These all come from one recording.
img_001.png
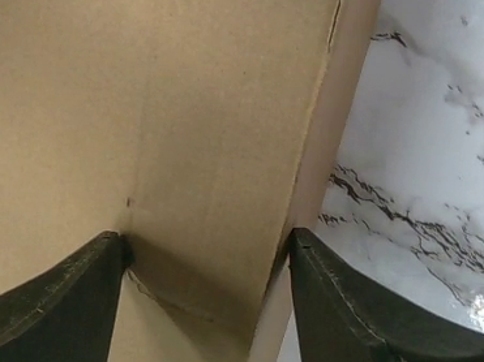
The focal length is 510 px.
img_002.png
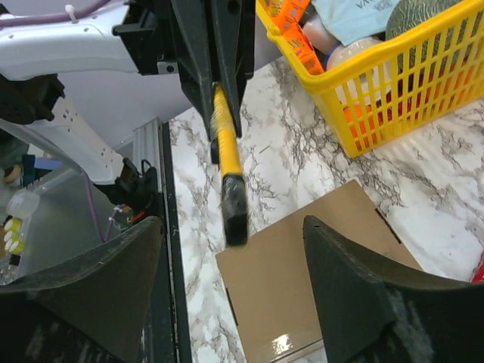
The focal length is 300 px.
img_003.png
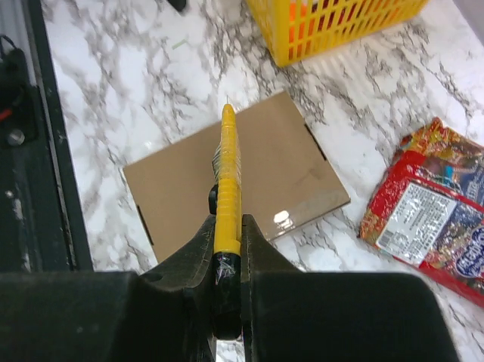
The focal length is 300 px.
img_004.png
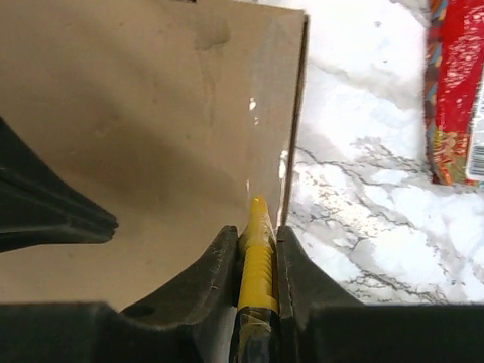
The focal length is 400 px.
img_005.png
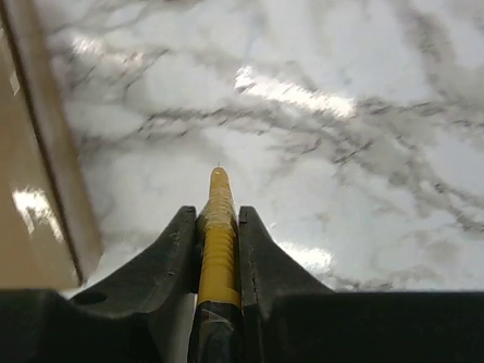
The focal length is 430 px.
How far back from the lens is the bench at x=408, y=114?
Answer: 34.8 centimetres
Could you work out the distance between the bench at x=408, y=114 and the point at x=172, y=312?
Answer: 31.6 centimetres
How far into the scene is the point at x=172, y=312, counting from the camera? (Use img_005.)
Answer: 8.1 centimetres
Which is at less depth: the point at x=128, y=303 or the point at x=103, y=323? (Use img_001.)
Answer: The point at x=103, y=323
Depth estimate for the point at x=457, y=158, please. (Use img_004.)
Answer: 28.8 centimetres
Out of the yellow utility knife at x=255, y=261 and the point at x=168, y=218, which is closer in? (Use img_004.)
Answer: The yellow utility knife at x=255, y=261
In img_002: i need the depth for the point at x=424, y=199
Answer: 46.3 centimetres
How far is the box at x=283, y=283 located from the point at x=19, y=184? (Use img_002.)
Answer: 111.4 centimetres
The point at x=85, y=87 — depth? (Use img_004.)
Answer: 22.6 centimetres
